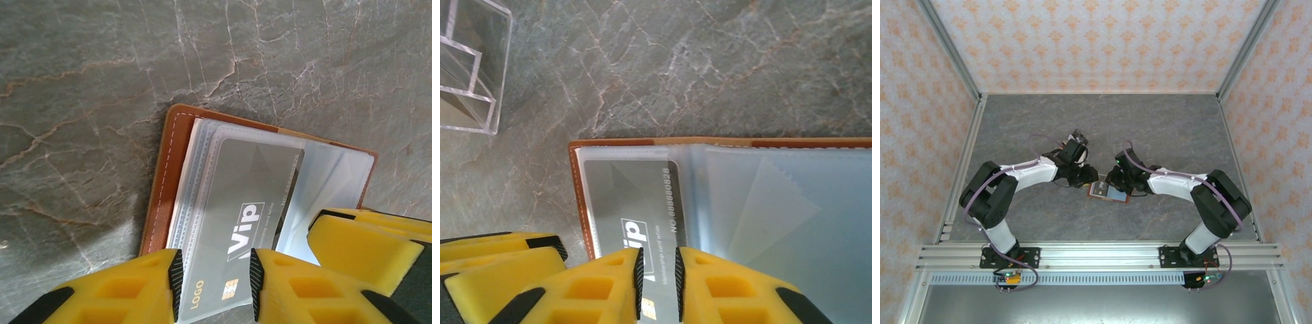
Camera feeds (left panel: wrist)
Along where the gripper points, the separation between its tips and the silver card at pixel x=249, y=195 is 3.2 cm.
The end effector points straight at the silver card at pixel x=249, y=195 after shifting 1.5 cm to the right and 0.6 cm up.
